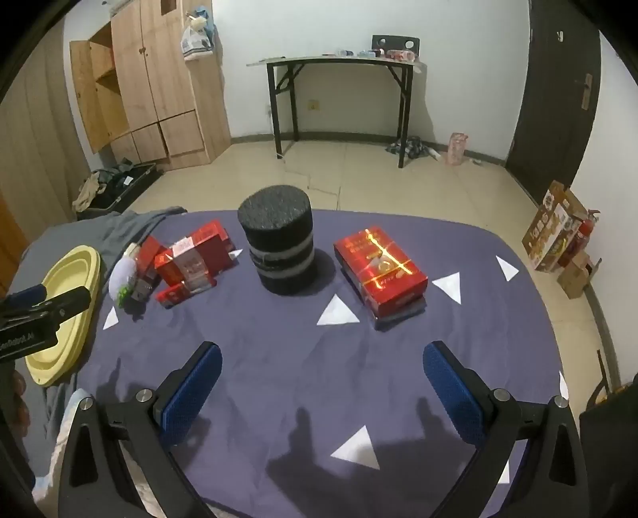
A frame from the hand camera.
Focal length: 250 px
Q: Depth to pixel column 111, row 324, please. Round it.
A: about 27 centimetres
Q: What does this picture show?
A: A gripper camera view of a table covered in a purple cloth with white triangles, holding red boxes, a black cylinder and a yellow tray, in a room with a wooden cabinet, a small desk and a dark door.
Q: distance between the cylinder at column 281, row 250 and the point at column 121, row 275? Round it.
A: about 24 centimetres
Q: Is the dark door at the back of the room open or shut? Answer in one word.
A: Shut
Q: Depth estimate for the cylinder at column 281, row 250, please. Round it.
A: about 24 centimetres
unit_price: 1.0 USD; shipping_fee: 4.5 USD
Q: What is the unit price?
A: 1.0 USD
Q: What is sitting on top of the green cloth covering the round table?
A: The cloth is purple, not green; red boxes and a black cylinder are on it.
